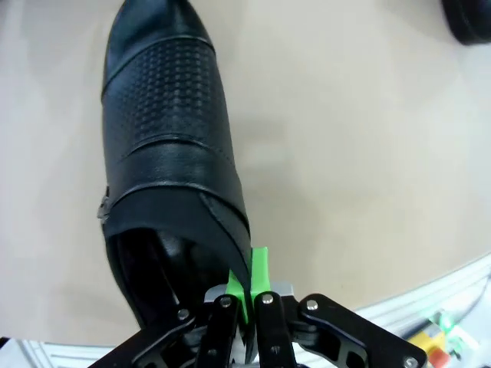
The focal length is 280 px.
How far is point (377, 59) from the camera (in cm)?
21.1
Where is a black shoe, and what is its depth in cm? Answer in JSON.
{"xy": [173, 216], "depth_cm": 11.2}
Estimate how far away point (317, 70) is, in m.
0.206
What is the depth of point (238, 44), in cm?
19.6
